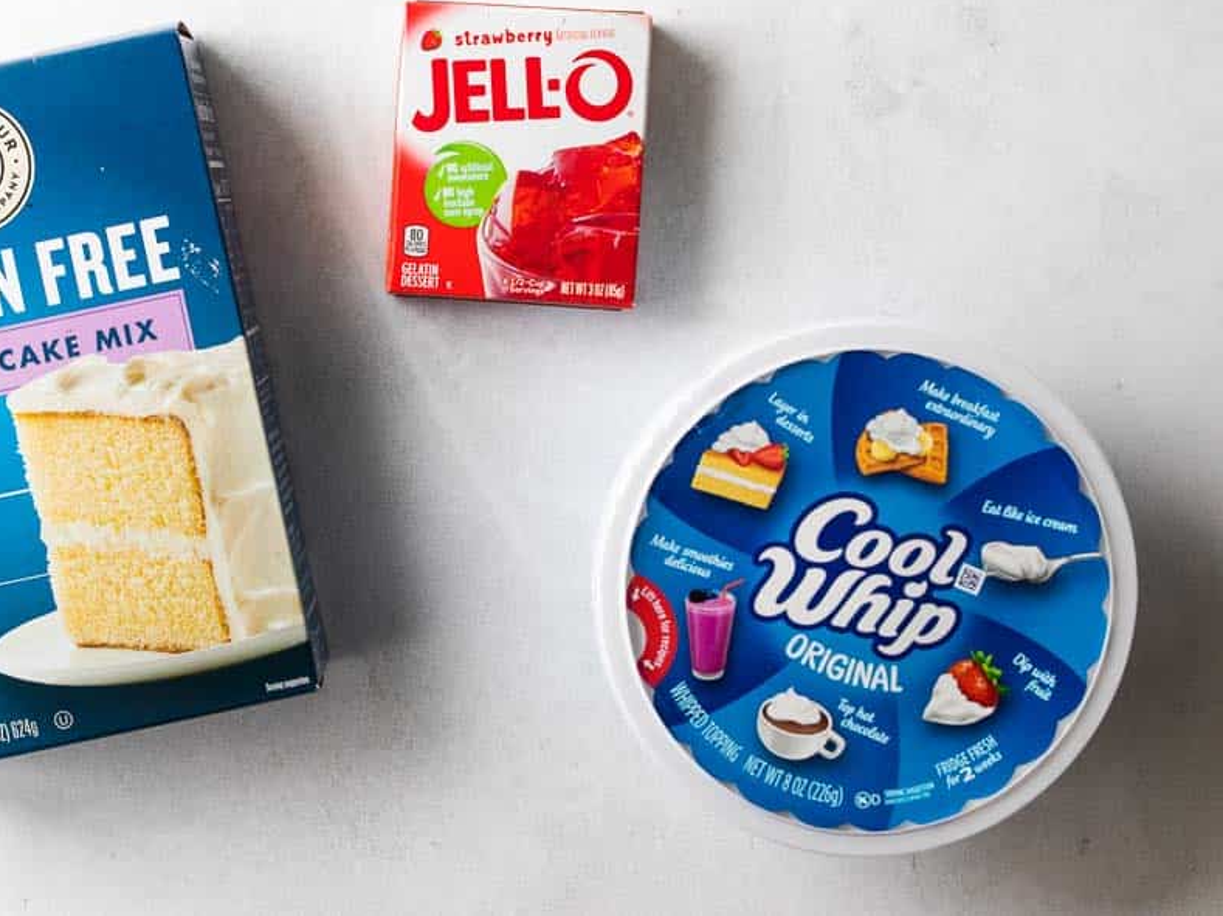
> Exceeds 0.092 m in width: the cool whip tub at pixel (870, 591)? Reply YES or NO.
YES
> For the jell-o box at pixel (518, 154), is its width over 0.1 m? Reply YES or NO.
NO
> Distance from the jell-o box at pixel (518, 154) to the cool whip tub at pixel (870, 591)? Use metres.
Roughly 0.156 m
